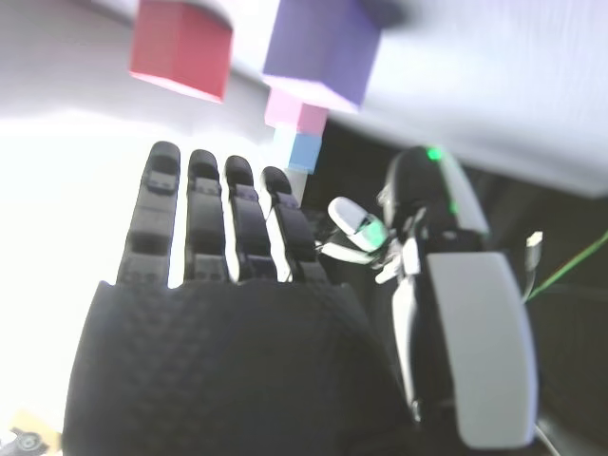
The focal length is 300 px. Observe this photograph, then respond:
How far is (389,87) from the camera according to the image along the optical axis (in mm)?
311

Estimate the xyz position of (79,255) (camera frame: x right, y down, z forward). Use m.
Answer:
(-0.311, 0.014, 0.404)

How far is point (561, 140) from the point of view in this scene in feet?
1.00

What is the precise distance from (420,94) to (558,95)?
131mm

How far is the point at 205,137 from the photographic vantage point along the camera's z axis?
49.6 centimetres

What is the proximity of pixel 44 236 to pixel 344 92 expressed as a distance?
0.40 meters

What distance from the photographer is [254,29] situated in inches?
9.92

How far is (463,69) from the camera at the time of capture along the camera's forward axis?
210mm

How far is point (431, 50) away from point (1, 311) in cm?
53.1

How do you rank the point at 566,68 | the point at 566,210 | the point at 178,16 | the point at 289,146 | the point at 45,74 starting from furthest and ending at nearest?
1. the point at 566,210
2. the point at 289,146
3. the point at 45,74
4. the point at 178,16
5. the point at 566,68

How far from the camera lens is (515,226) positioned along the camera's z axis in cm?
75.3

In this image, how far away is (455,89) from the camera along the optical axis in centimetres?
25.5

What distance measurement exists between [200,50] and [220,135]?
0.27m

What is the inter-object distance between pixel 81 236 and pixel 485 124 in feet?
1.74

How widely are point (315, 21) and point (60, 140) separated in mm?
345

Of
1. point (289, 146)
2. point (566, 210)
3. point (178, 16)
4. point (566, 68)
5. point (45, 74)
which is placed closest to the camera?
point (566, 68)

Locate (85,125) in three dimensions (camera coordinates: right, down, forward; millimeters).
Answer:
(-270, -146, 358)

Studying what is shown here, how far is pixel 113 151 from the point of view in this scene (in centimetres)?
39.4

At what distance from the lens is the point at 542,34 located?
0.14 meters

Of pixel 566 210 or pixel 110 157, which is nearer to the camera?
pixel 110 157

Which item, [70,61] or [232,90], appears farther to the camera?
[232,90]

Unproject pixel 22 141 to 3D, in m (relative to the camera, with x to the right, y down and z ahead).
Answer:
(-0.314, -0.115, 0.316)

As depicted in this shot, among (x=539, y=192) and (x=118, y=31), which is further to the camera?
(x=539, y=192)
